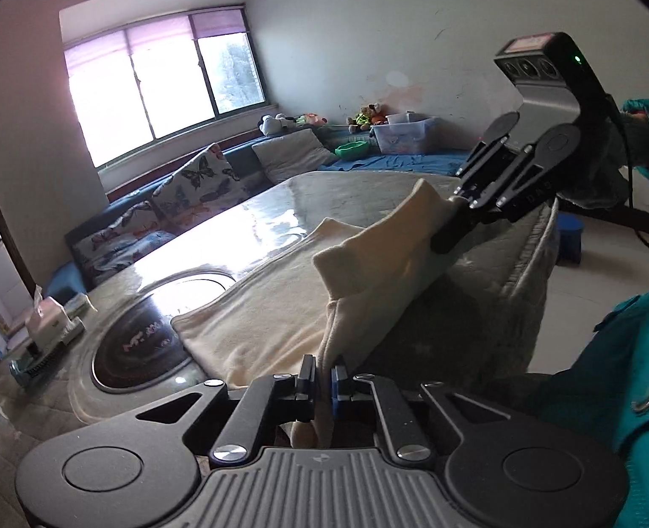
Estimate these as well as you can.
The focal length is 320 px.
Prompt: Tell me the distance between the camera and the spot at pixel (313, 111). In m, please.
Response: 2.87 meters.

Prompt: Tell me the distance between the camera and the spot at pixel (81, 357). In m, please.
Response: 0.35 meters.

Prompt: Tell me the distance between the camera and the spot at pixel (314, 44). In m, please.
Response: 2.38 meters.

Prompt: Tell me the distance between the camera and the spot at pixel (455, 133). In m, please.
Response: 2.02 meters.

Prompt: Tell me the distance between the camera and the spot at pixel (494, 339). In m, please.
Response: 0.23 meters.

Prompt: Tell me the distance between the camera and the spot at pixel (404, 108). In m, please.
Response: 2.21 meters.

Prompt: What is the Euclidean distance between the spot at pixel (370, 239) and the spot at pixel (314, 44) (m)?
Response: 2.97 meters.

